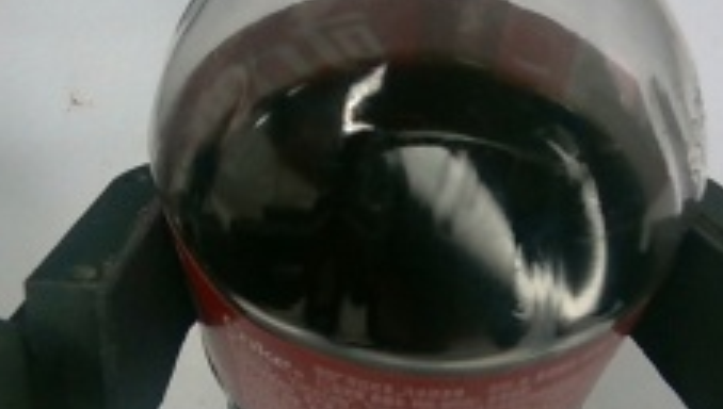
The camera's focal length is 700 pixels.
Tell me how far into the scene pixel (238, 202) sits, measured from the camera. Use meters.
0.069 m.
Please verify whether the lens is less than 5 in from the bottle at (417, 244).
Yes.
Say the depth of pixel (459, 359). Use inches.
2.6 in.
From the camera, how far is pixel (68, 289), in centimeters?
6.8 cm.
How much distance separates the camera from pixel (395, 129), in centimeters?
6.5 cm.
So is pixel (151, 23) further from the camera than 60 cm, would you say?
No.
